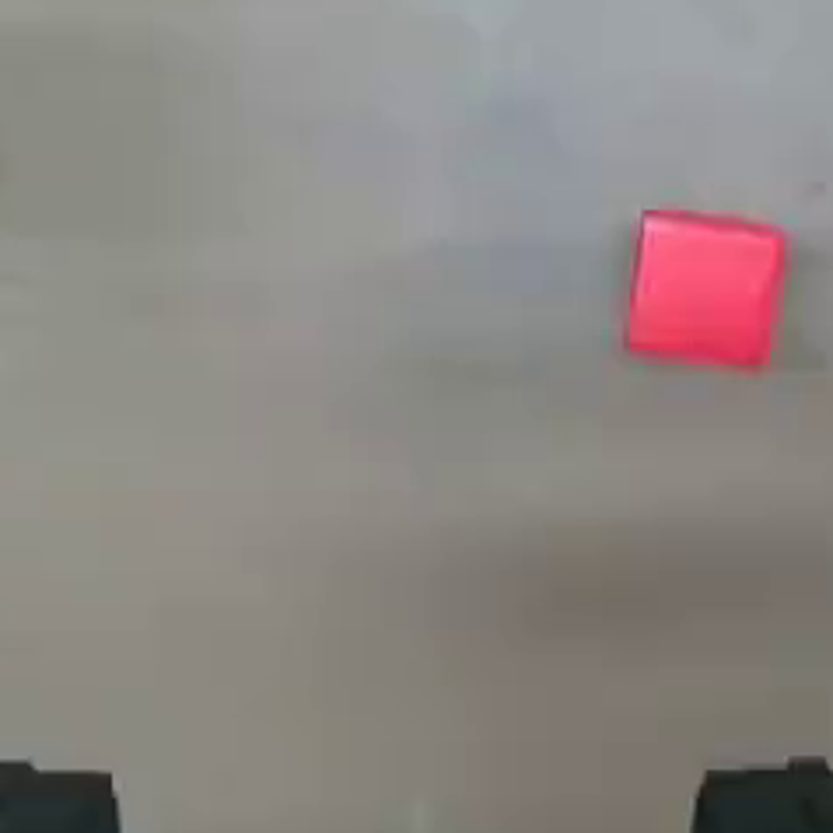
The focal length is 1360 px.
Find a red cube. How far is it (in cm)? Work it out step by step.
Position in the image: (712, 271)
Edge pixels: (636, 280), (778, 300)
Size in pixels = √((778 − 636)² + (300 − 280)²) = 143 px
Physical size ≈ 5.0 cm
Depth = focal length × physical size ÷ size in pixels = 1360 × 5.0 ÷ 143 = 47.6 cm
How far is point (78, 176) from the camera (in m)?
0.597
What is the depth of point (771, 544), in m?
0.583
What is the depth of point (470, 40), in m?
0.568
